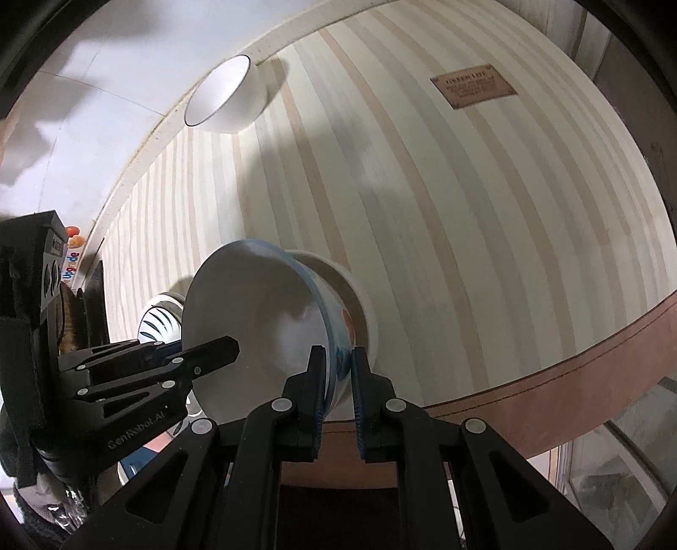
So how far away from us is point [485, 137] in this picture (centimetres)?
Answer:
16.4 cm.
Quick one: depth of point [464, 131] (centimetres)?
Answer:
17.1 cm.
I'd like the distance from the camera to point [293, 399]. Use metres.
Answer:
It's 0.082 m away.
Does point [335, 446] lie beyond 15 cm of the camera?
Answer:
yes
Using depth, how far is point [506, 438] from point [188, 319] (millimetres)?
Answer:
Approximately 251 mm.
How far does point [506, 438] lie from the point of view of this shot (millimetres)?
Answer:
That's 150 mm.
